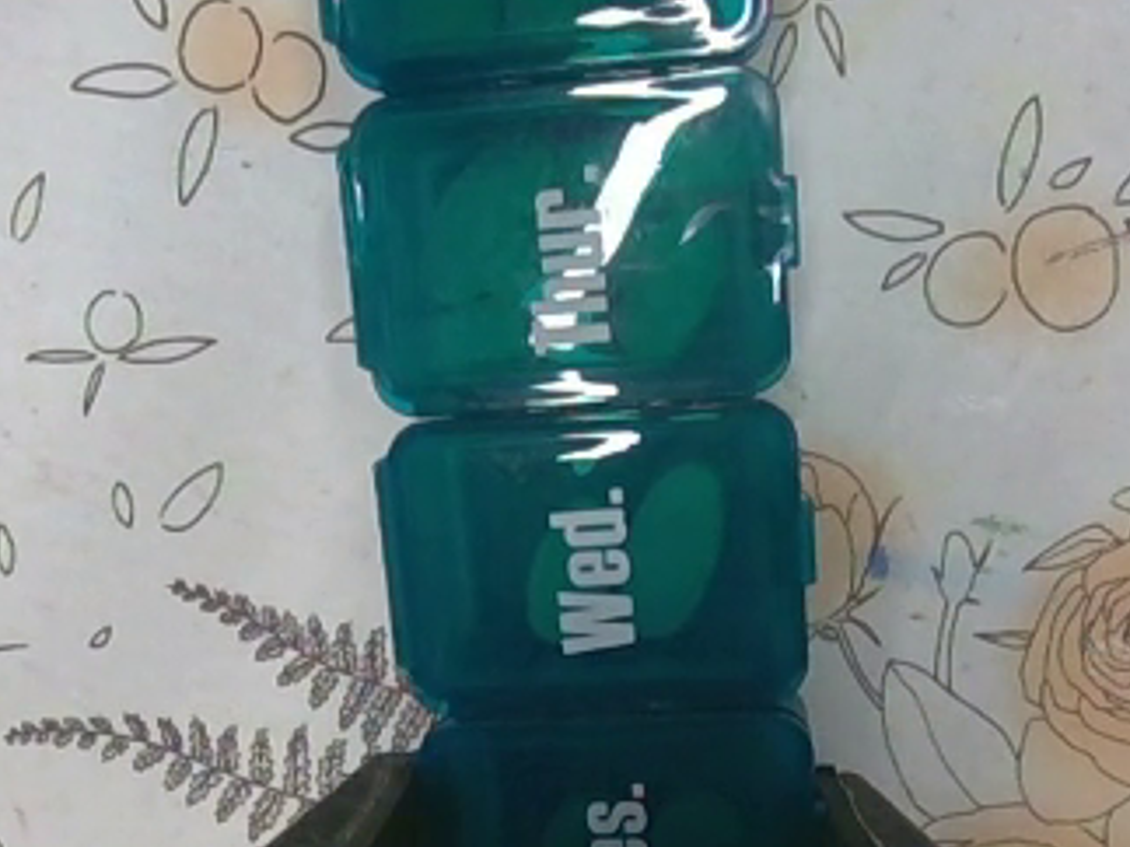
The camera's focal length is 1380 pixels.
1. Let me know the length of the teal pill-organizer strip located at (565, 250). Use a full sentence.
Measured end to end, the teal pill-organizer strip located at (565, 250) is approximately 0.040 metres.
